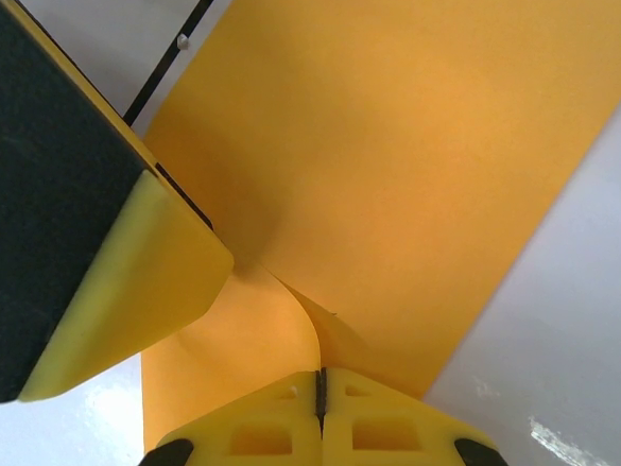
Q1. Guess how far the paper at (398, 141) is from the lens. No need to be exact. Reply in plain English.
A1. Roughly 10 cm from the viewpoint.

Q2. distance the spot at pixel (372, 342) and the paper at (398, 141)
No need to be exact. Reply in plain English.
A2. It's about 5 cm.

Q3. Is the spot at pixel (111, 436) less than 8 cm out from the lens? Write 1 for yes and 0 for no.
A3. 0

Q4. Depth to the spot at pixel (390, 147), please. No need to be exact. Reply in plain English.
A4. The camera is 10 cm from the spot at pixel (390, 147).

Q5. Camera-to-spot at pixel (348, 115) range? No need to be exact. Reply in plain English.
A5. I'd say 11 cm.

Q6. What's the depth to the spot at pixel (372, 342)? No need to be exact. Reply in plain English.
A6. 10 cm, roughly.

